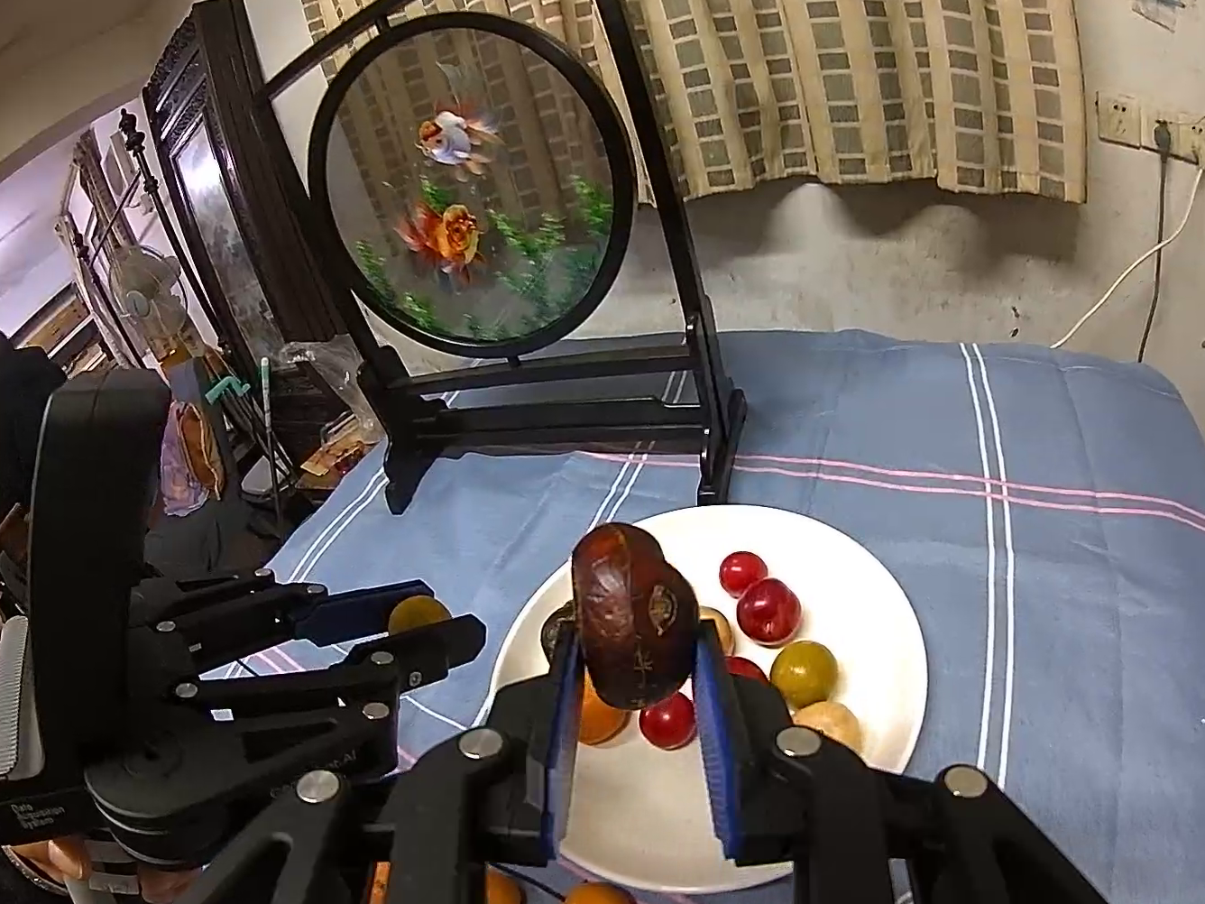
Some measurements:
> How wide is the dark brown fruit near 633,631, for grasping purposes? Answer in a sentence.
A grasp on the dark brown fruit near 633,631 requires a jaw opening of about 2.6 centimetres.
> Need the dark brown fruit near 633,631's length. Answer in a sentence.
The longest side of the dark brown fruit near 633,631 is approximately 3.9 centimetres.
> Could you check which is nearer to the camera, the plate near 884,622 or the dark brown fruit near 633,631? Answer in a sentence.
When the plate near 884,622 and the dark brown fruit near 633,631 are compared by distance to the camera, the closer is the dark brown fruit.
